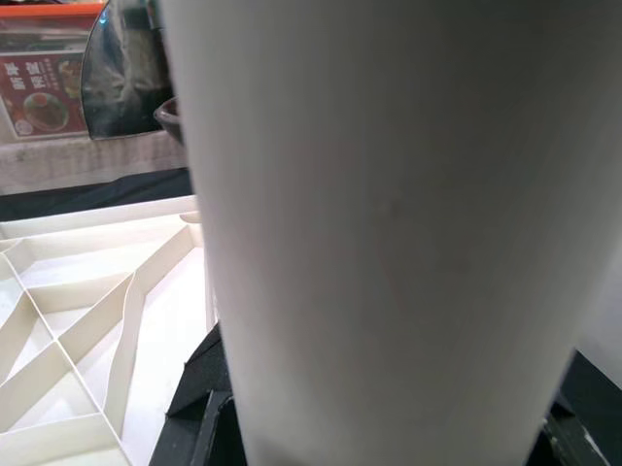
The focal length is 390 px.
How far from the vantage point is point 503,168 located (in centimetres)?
4.2

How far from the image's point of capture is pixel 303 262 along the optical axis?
0.050 m

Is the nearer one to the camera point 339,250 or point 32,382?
point 339,250

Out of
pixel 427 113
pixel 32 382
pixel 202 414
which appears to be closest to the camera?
pixel 427 113

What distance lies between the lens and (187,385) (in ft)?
0.231

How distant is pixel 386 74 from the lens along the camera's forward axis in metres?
0.040

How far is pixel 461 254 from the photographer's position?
4.6 cm

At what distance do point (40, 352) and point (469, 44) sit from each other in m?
0.377

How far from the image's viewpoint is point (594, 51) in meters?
0.038

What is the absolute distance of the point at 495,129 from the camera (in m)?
0.040

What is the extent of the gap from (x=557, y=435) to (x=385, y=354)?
34 mm

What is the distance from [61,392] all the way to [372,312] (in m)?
0.334

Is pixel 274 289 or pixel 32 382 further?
pixel 32 382

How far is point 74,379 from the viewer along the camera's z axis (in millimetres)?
308

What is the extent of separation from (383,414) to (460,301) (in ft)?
0.069

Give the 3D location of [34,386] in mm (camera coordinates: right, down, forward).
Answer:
(-212, 116, 296)

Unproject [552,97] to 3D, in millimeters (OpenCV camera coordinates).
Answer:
(24, -14, 39)

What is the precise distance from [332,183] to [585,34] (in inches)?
1.09

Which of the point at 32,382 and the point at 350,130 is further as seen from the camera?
the point at 32,382

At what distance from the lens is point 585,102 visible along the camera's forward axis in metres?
0.040

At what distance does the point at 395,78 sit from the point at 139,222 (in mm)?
482

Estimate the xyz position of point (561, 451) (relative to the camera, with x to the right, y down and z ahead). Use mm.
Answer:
(37, 33, 61)

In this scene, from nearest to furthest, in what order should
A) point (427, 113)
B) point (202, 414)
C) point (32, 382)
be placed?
point (427, 113) → point (202, 414) → point (32, 382)
